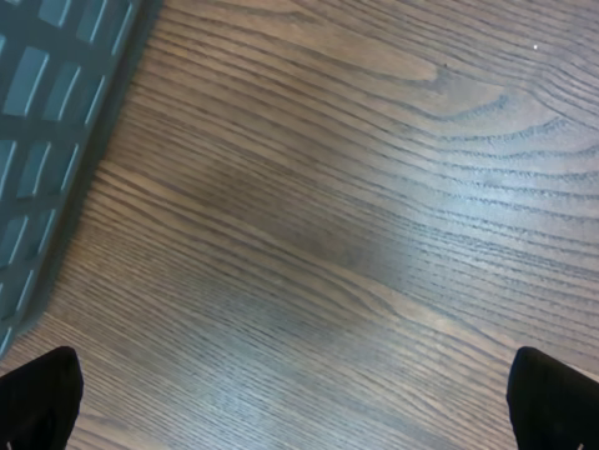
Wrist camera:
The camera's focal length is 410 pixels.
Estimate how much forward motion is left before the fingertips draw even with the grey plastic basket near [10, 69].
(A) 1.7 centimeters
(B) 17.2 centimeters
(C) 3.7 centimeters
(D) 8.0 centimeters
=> D
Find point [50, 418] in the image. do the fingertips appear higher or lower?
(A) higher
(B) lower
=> A
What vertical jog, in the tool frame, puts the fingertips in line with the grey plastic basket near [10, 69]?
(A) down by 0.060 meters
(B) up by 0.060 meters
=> B
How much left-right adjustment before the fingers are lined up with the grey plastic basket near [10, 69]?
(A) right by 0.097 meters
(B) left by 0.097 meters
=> B
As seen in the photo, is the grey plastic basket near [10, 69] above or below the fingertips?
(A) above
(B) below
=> A
